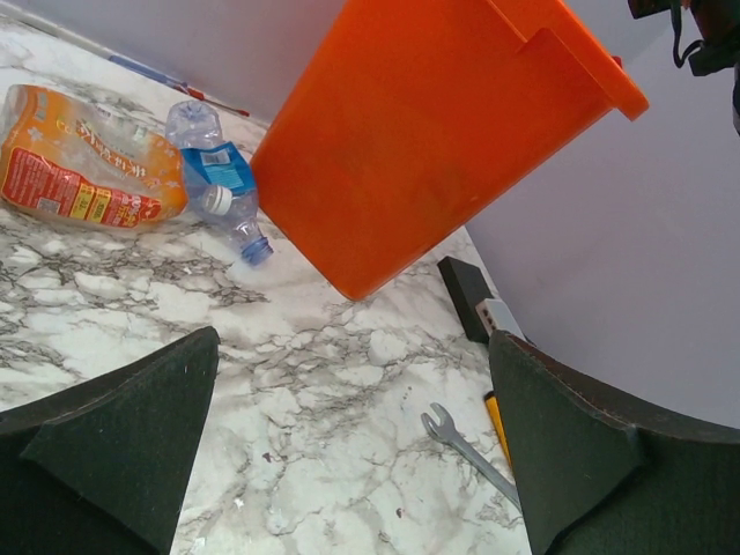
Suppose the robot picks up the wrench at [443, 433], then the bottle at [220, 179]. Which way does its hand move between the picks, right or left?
Left.
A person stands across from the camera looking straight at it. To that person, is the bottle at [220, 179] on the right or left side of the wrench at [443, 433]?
Right.
